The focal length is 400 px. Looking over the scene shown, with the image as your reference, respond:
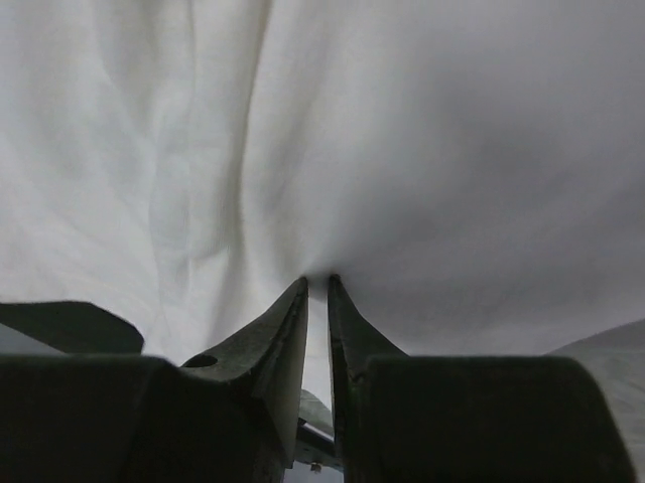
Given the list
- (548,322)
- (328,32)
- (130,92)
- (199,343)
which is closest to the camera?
(328,32)

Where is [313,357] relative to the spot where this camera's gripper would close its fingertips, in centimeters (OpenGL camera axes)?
(-0.3, -4.0, -4.6)

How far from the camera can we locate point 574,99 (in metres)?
0.087

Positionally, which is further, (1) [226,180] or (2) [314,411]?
(2) [314,411]

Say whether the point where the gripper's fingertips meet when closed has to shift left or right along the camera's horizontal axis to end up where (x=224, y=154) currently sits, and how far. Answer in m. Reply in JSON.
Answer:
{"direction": "left", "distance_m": 0.027}

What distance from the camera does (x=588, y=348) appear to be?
0.477 ft

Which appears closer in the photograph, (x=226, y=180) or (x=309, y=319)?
(x=226, y=180)

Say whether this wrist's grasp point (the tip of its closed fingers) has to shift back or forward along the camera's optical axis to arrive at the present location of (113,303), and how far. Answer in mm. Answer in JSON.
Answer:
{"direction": "forward", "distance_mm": 56}

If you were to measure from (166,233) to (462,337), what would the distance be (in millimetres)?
123

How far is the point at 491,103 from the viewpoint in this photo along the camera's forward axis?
0.305 ft

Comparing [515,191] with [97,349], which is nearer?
[515,191]

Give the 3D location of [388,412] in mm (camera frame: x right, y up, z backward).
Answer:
(5, -14, -31)

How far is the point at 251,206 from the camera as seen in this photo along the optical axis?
135mm

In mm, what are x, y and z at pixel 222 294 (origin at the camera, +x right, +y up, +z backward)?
(-46, -23, -169)

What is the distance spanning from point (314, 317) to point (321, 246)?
0.045m

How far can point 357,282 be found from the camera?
0.150 m

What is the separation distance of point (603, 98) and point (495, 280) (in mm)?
65

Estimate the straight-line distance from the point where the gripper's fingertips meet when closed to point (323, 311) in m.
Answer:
0.022

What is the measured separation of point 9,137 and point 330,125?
0.368 feet

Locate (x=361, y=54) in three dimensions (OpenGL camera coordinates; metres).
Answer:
(0.007, 0.044, -0.094)

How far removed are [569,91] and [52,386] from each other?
0.103 m

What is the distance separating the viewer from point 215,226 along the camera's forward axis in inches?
5.53

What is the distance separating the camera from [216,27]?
3.64 inches

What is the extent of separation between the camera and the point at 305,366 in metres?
0.203

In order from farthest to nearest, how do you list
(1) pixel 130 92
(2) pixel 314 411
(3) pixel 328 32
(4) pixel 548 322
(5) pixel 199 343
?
(2) pixel 314 411
(5) pixel 199 343
(4) pixel 548 322
(1) pixel 130 92
(3) pixel 328 32

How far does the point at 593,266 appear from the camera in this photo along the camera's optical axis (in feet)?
0.387

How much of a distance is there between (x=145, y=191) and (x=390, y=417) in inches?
5.37
